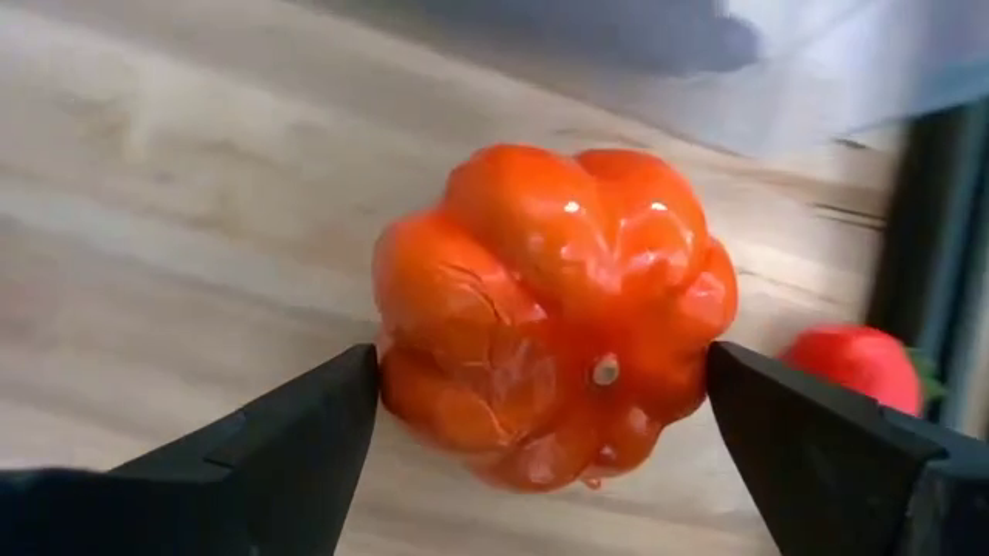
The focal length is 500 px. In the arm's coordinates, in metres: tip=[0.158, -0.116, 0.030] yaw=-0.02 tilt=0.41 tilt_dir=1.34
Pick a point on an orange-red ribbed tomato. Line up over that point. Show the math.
Orange-red ribbed tomato: pixel (558, 294)
Spot straight below the gripper: (552, 364)
Offset right in the image ≈ -0.002 m
Offset up in the image ≈ 0.015 m
Image right, in the arm's axes = (cos(yaw), sin(yaw)) = (cos(-0.02), sin(-0.02)) = (1.000, -0.020)
Image up, in the arm's axes = (-sin(yaw), cos(yaw)) = (0.020, 1.000)
Move = offset right × image right + offset up × image up = -0.002 × (1.000, -0.020) + 0.015 × (0.020, 1.000) = (-0.002, 0.015) m
Goal = tip + move = (0.158, -0.116) + (-0.002, 0.015) = (0.156, -0.101) m
Distance to move = √((-0.002)² + 0.015²) = 0.015 m
Lined up before moving (within 0.02 m)? 0.015 < 0.02, so yes
